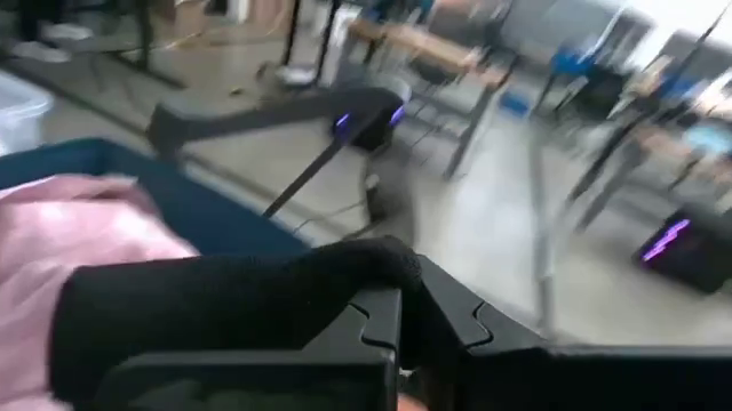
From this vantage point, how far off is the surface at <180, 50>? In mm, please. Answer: Looks like 3488 millimetres.
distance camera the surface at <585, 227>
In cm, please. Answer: 310.2 centimetres, roughly.
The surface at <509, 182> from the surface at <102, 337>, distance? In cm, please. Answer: Approximately 356.3 centimetres.
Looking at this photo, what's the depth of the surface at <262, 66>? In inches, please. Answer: Close to 142.8 inches.
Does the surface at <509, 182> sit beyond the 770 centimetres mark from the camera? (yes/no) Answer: no
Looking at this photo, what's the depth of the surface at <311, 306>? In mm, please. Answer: I'd say 102 millimetres.
